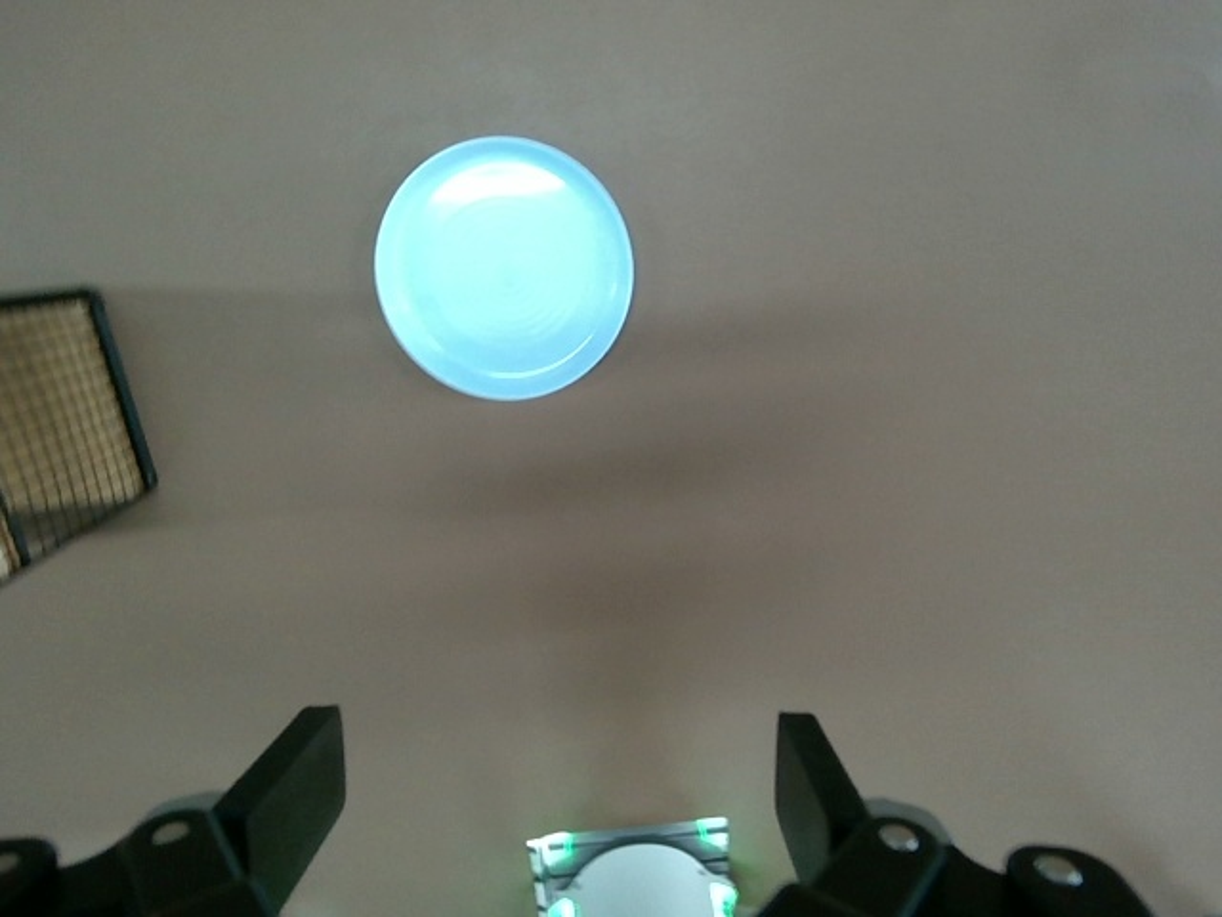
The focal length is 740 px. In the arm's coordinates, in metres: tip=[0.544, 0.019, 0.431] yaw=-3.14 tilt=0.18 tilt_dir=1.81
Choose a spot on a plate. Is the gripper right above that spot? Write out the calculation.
Plate: pixel (503, 256)
Going straight down, the gripper lands at: (572, 383)
Error right in the image: about -0.049 m
Error up in the image: about 0.094 m
Image right, in the arm's axes = (cos(yaw), sin(yaw)) = (cos(-3.14), sin(-3.14)) = (-1.000, -0.002)
Image up, in the arm's axes = (-sin(yaw), cos(yaw)) = (0.002, -1.000)
Move = error right * image right + error up * image up = -0.049 * (-1.000, -0.002) + 0.094 * (0.002, -1.000) = (0.049, -0.094) m
Target = tip + move = (0.544, 0.019) + (0.049, -0.094) = (0.593, -0.075) m
Length of the move = sqrt(0.049^2 + (-0.094)^2) = 0.106 m
Lined up (within 0.02 m)? 0.106 >= 0.02, so no
